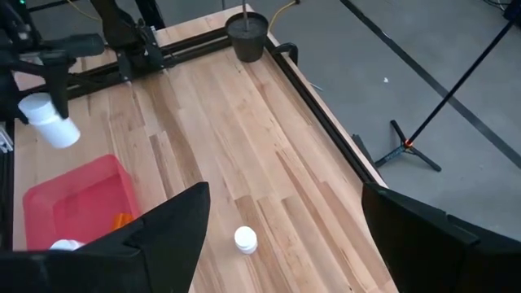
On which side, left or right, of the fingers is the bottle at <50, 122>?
I'd say left.
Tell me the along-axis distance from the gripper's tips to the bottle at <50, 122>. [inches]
About 9.1 in along the axis.
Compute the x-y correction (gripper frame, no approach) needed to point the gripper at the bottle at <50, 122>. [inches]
Move the gripper 11.4 in left and 1.4 in down.
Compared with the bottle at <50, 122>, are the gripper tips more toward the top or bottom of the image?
The gripper tips are nearer the bottom of the image than the bottle at <50, 122>.
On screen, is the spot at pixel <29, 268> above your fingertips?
No.
